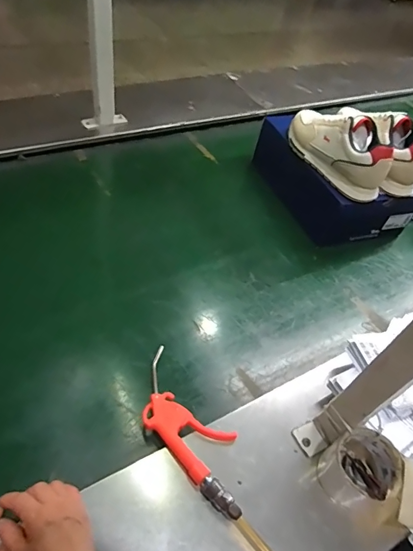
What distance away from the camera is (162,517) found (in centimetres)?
45.0

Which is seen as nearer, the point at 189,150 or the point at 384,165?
the point at 384,165

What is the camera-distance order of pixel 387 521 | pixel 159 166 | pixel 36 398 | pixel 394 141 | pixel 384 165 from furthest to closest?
pixel 159 166 → pixel 394 141 → pixel 384 165 → pixel 36 398 → pixel 387 521

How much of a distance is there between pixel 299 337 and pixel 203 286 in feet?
0.64

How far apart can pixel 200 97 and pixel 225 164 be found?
0.918 feet

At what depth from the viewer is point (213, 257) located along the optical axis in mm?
790

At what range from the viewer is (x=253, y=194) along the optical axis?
0.99 m

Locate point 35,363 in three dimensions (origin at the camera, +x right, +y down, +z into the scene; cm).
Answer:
(-26.5, 13.6, 58.8)

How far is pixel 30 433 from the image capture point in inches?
20.43

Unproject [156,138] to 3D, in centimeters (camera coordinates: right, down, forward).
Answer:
(-13.4, -36.2, 106.3)

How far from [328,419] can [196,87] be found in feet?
3.37

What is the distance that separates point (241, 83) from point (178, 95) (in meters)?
0.24

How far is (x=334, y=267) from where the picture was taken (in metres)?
0.85

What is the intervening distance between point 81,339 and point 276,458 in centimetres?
34.6

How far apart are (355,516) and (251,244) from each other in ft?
1.76

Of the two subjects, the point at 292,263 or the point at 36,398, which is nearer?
the point at 36,398

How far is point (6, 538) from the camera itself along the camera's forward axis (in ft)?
1.26

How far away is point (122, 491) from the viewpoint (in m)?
0.46

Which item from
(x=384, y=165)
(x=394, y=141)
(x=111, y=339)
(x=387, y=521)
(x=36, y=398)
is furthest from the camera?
(x=394, y=141)

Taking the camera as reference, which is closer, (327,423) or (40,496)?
(40,496)

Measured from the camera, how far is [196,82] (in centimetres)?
122.0

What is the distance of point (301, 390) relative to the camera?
601 millimetres

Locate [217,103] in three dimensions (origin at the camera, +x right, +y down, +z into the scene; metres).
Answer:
(0.029, -0.501, 1.190)
